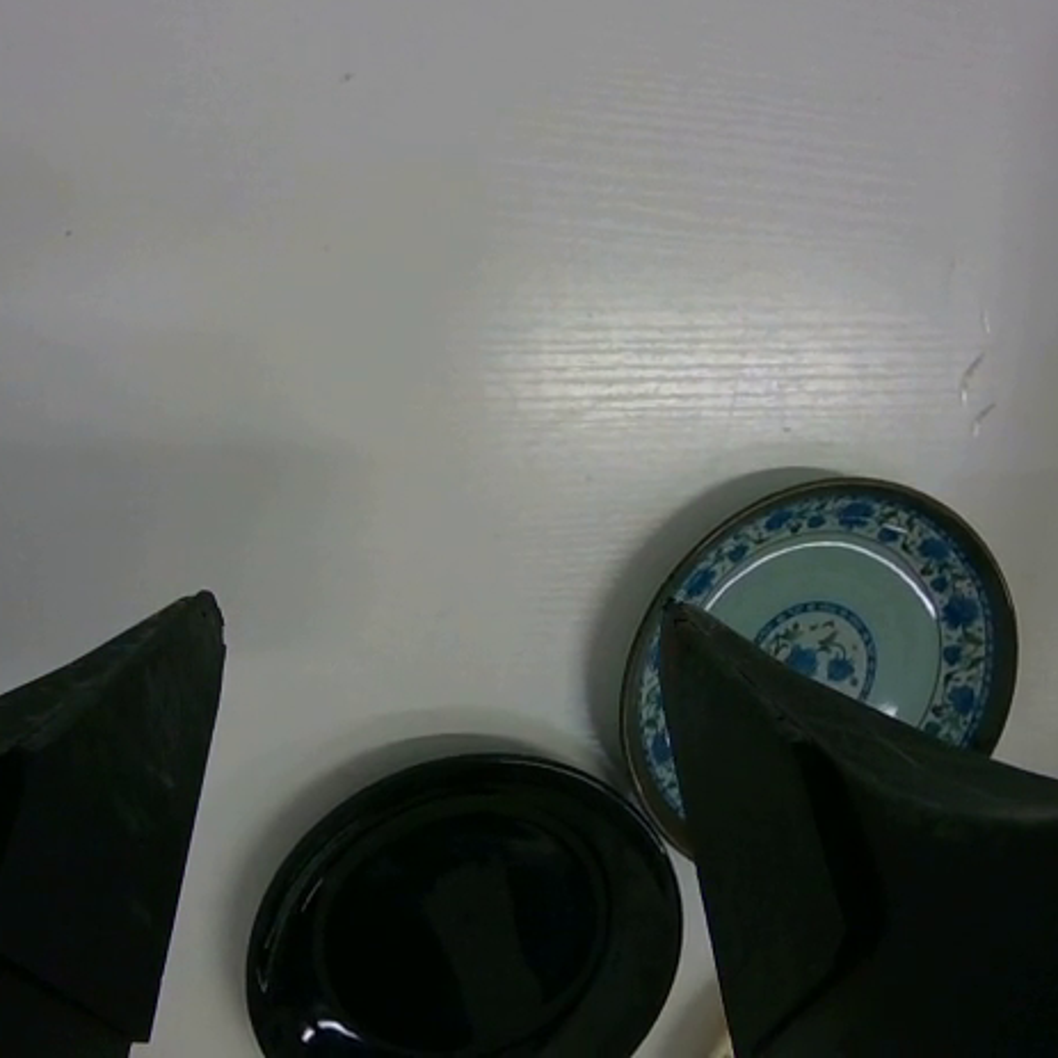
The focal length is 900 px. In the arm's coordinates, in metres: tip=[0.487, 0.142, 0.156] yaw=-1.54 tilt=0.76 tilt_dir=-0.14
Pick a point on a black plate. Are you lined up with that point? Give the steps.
Black plate: pixel (481, 908)
Going straight down, the gripper lands at: (392, 517)
Offset right in the image: about 0.028 m
Offset up in the image: about -0.135 m
Image right, in the arm's axes = (cos(yaw), sin(yaw)) = (cos(-1.54), sin(-1.54)) = (0.031, -1.000)
Image up, in the arm's axes = (-sin(yaw), cos(yaw)) = (1.000, 0.031)
Move = offset right * image right + offset up * image up = 0.028 * (0.031, -1.000) + (-0.135) * (1.000, 0.031) = (-0.134, -0.032) m
Goal = tip + move = (0.487, 0.142) + (-0.134, -0.032) = (0.353, 0.110) m
Distance to move = sqrt((-0.134)^2 + (-0.032)^2) = 0.138 m
Lined up (within 0.02 m)? 0.138 >= 0.02, so no
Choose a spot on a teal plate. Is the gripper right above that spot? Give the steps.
Teal plate: pixel (855, 579)
Going straight down, the gripper lands at: (392, 517)
Offset right in the image: about 0.163 m
Offset up in the image: about -0.027 m
Image right, in the arm's axes = (cos(yaw), sin(yaw)) = (cos(-1.54), sin(-1.54)) = (0.031, -1.000)
Image up, in the arm's axes = (-sin(yaw), cos(yaw)) = (1.000, 0.031)
Move = offset right * image right + offset up * image up = 0.163 * (0.031, -1.000) + (-0.027) * (1.000, 0.031) = (-0.022, -0.164) m
Goal = tip + move = (0.487, 0.142) + (-0.022, -0.164) = (0.465, -0.022) m
Distance to move = sqrt((-0.022)^2 + (-0.164)^2) = 0.165 m
Lined up (within 0.02 m)? 0.165 >= 0.02, so no
